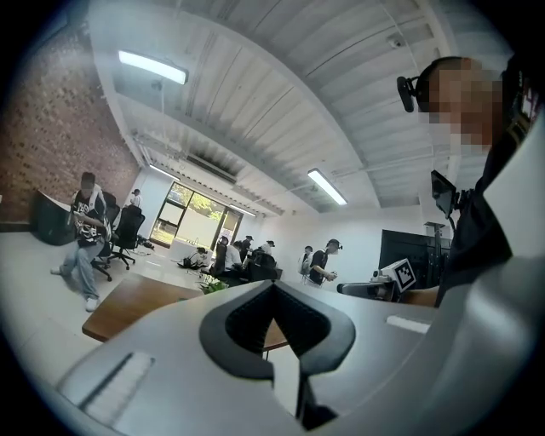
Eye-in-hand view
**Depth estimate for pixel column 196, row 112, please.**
1.67 m.

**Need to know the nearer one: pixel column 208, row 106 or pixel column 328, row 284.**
Pixel column 208, row 106.

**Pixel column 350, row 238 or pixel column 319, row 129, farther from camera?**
Pixel column 350, row 238.

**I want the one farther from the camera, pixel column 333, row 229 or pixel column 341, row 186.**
Pixel column 333, row 229.

